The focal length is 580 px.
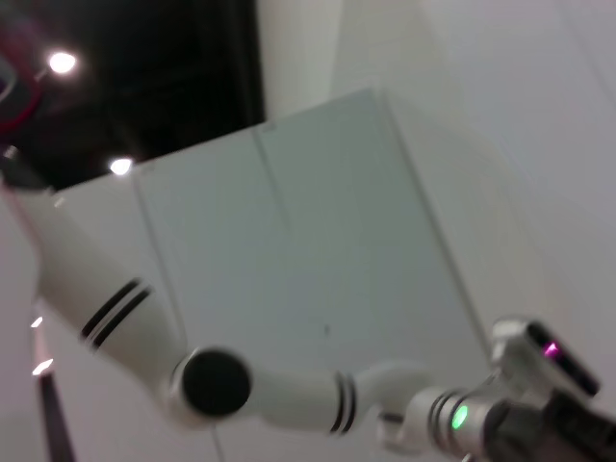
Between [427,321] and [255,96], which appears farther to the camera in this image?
[255,96]

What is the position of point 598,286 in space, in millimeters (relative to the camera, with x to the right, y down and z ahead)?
(434, 82, 901)

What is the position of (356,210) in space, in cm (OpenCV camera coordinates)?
(11.0, -5.9, 151.9)

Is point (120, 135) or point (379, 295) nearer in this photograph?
point (379, 295)

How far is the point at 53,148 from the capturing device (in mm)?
4043

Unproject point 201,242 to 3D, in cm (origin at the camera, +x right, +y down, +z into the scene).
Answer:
(-29.8, 2.4, 153.9)

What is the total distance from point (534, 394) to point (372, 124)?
1163 millimetres

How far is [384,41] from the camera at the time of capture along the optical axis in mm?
1410

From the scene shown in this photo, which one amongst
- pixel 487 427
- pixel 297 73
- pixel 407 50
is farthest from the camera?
pixel 297 73

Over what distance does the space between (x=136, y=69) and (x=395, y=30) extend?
112.31 inches

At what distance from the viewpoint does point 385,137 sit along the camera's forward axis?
1.550m

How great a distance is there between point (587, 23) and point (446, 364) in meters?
0.905

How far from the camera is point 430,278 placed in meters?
1.464

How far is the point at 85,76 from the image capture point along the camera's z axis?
3.747 meters

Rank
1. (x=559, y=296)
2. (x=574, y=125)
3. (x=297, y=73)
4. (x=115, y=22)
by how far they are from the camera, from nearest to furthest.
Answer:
(x=574, y=125) → (x=559, y=296) → (x=297, y=73) → (x=115, y=22)

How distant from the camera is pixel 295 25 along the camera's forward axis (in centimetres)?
218.4

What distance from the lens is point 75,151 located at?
4047mm

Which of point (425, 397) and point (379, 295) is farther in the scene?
point (379, 295)

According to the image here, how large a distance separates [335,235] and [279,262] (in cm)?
16.1

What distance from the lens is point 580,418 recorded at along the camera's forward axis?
0.348 metres

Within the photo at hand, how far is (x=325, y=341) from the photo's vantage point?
1.462m

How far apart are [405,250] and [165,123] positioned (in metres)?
2.970

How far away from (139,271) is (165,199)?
0.204 m
